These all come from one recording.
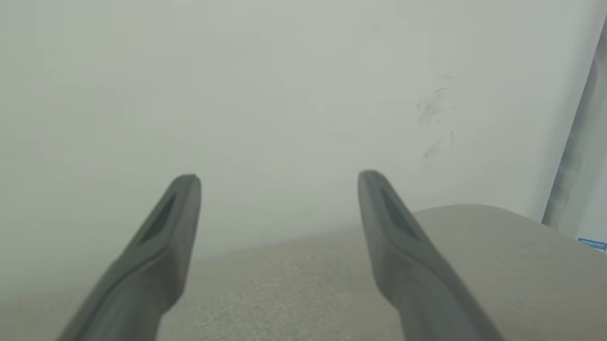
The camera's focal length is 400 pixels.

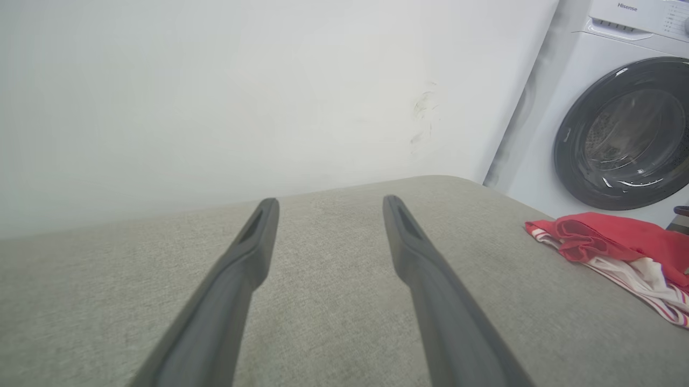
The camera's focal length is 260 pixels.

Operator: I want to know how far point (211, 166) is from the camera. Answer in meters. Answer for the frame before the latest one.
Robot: 0.561 m
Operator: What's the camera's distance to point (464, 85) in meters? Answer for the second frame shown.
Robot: 0.752 m
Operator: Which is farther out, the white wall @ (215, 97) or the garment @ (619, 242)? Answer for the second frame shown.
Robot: the white wall
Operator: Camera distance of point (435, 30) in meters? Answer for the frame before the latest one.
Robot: 0.694 m
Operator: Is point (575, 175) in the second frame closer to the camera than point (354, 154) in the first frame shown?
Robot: no
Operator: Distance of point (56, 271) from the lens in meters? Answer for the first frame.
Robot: 0.498 m
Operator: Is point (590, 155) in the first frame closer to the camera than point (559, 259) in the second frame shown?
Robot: no
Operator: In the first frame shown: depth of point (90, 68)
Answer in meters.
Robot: 0.445 m
